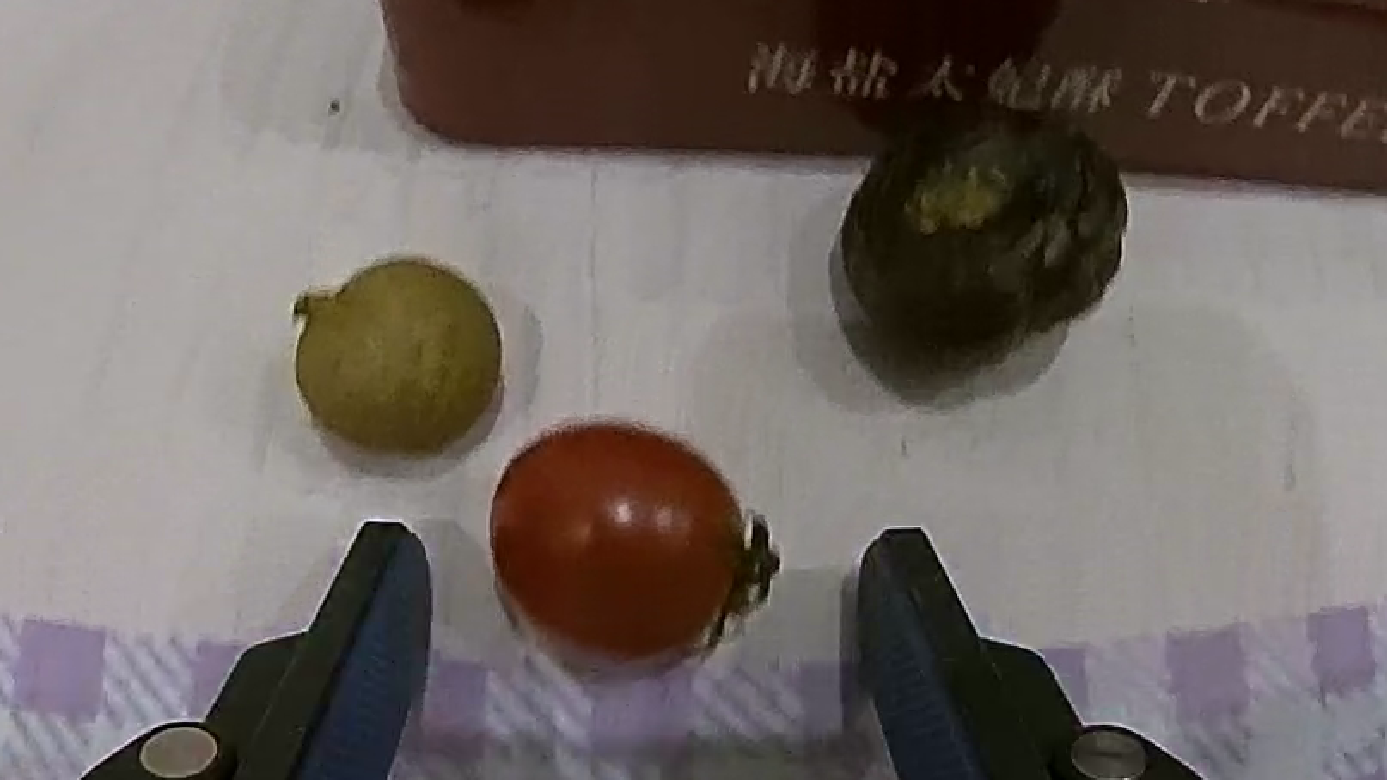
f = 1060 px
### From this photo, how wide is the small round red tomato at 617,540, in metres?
About 0.030 m.

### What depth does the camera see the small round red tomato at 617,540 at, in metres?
Close to 0.108 m.

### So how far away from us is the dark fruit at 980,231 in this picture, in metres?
Around 0.129 m.

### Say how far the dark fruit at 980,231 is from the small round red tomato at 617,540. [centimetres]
6.0 cm or so.

